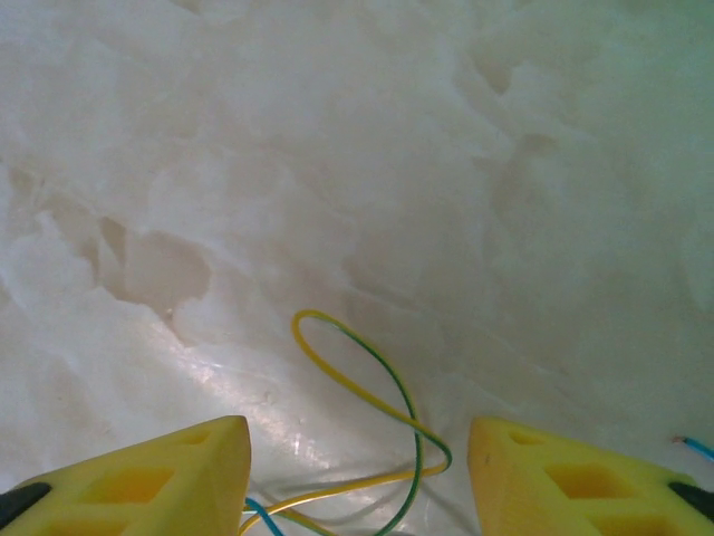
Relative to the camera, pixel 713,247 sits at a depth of 101 mm.
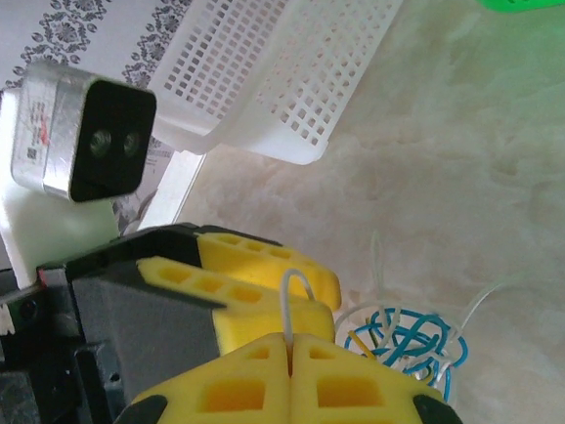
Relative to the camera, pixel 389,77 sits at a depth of 303 mm.
